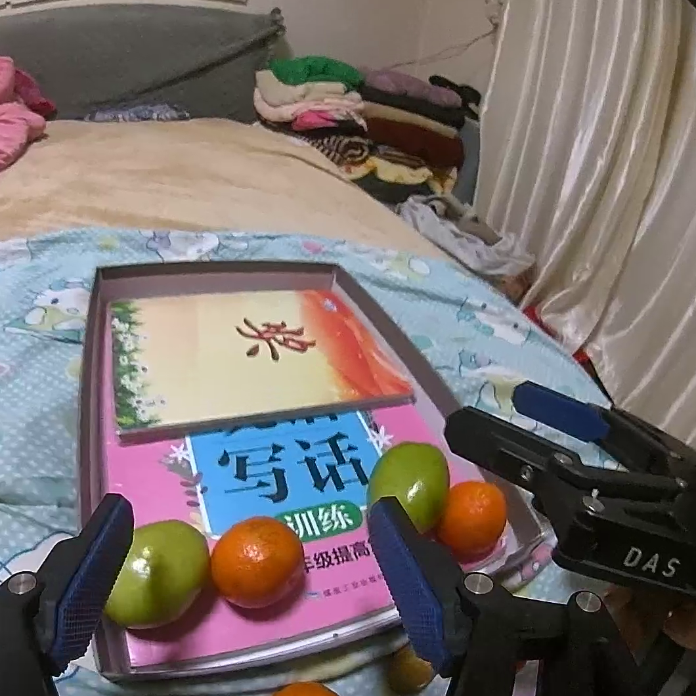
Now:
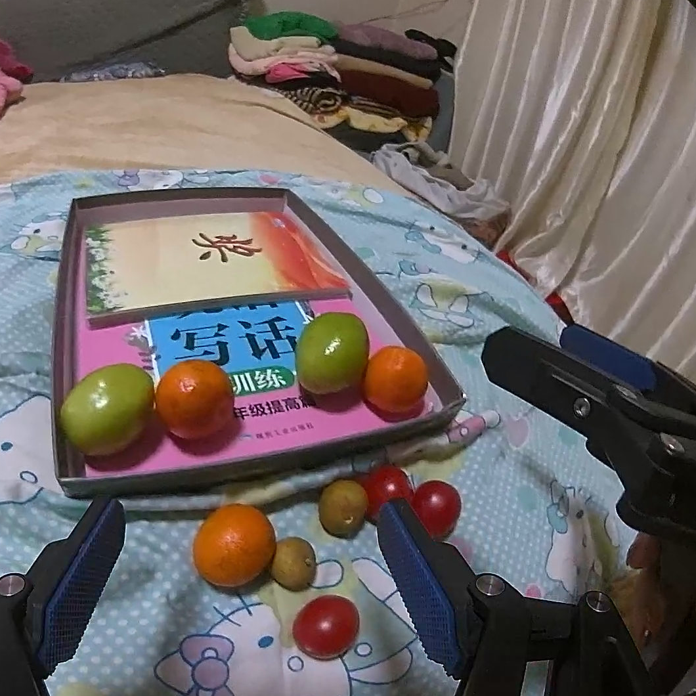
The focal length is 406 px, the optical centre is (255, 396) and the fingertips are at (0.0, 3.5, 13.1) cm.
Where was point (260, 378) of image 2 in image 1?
[324, 518]
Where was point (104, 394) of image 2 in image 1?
[151, 562]
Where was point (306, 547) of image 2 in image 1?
out of view
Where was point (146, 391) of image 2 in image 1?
[202, 562]
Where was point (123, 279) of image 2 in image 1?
[158, 380]
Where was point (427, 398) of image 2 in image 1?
[504, 537]
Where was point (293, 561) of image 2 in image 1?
out of view
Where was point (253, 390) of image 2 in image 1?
[317, 534]
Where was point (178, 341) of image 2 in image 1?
[228, 468]
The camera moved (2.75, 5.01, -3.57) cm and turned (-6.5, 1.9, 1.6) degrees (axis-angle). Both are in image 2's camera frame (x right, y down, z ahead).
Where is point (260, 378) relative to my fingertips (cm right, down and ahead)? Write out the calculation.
Match in image 1: (324, 518)
Lens distortion: small
Corrected for the turn = (324, 518) rotated by (6.5, -1.9, -1.6) degrees = (311, 467)
Disparity in y = 467 - 378 = 89 px
Pixels from centre = 467 - 396 = 71 px
Depth = (focal length * move down - pixels from centre * move ahead) / disparity = (406 * 5.01 - 71 * (-3.57)) / 89 = (2034.06 - (-253.47)) / 89 = 2287.53 / 89 = 25.7 cm
Right of the camera = (x - centre x) * depth / focal length = (260 - 255) * 25.7 / 406 = 0.3 cm
Down from the camera = (y - centre y) * depth / focal length = (378 - 396) * 25.7 / 406 = -1.1 cm
From the fingertips = (right, down, depth) - fingertips = (0.3, -1.1, 25.7) - (0.0, 3.5, 13.1) = (0.3, -4.6, 12.6) cm
Is that point where the fingertips would close? no
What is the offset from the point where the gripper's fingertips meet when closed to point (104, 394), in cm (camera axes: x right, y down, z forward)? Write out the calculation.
Match in image 1: (151, 562)
Lens distortion: too large to triangulate
Estimated depth: about 17.8 cm
Right of the camera: about -6.9 cm
Down from the camera: about -0.1 cm
From the fingertips = (right, down, depth) - fingertips = (-6.9, -0.1, 17.8) - (0.0, 3.5, 13.1) = (-6.9, -3.6, 4.7) cm
Is that point where the fingertips would close? no
